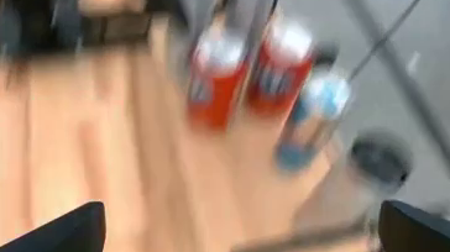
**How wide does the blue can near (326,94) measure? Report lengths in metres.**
0.050 metres.

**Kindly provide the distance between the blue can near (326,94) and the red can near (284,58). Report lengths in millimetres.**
69 millimetres.

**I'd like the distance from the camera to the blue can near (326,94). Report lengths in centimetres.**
40.4 centimetres.

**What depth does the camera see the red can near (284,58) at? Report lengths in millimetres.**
444 millimetres.

